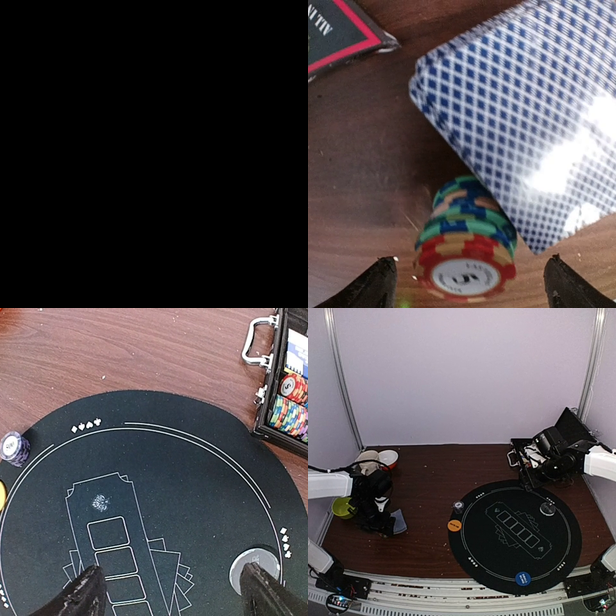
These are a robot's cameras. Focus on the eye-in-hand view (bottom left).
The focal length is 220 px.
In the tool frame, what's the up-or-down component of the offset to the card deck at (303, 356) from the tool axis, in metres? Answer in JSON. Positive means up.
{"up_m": 0.13}
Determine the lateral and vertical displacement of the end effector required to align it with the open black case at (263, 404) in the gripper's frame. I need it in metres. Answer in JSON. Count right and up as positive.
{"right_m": 0.11, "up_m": 0.05}
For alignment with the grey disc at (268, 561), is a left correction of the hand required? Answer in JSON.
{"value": false}
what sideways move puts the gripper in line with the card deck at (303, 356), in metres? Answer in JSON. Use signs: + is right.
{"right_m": 0.19}
